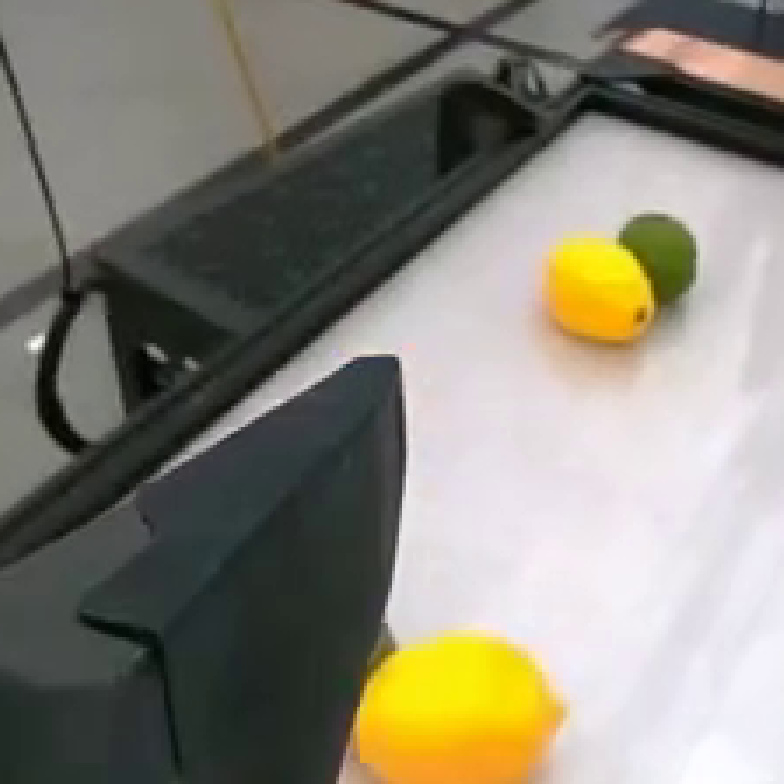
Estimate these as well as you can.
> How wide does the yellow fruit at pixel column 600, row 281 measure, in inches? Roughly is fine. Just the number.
2
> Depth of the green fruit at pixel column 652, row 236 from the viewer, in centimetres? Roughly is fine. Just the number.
63
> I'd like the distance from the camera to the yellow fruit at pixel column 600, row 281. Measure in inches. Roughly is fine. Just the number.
23
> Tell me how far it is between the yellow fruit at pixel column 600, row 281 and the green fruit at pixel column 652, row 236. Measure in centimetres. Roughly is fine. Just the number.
5
